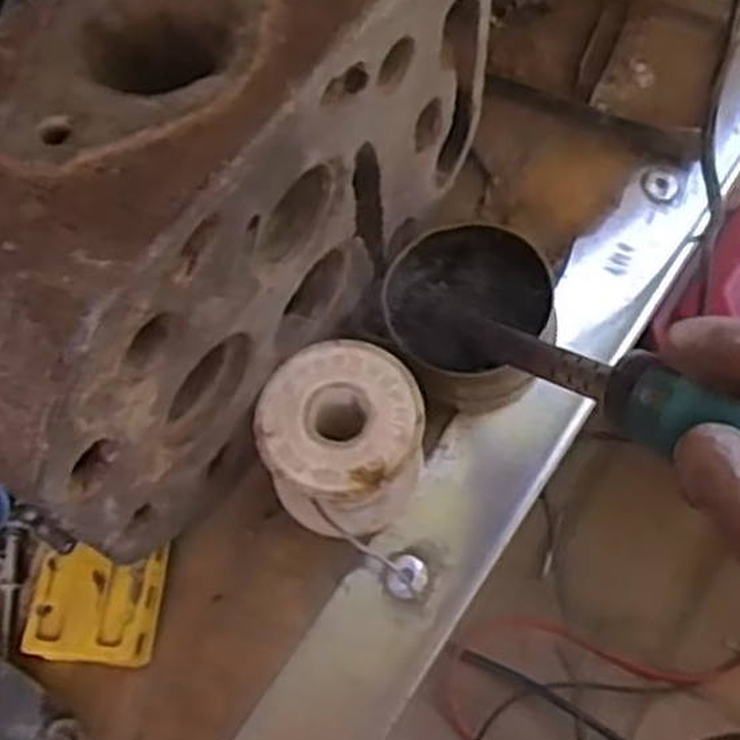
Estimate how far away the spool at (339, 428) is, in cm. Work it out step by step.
Endpoints: (342, 339), (342, 540)
Real size ≈ 7.0 cm
Size in the image = 540 − 339 = 201 px
Focal length ≈ 940 px
Depth = focal length × real size ÷ size in the image = 940 × 7.0 ÷ 201 = 32.7 cm
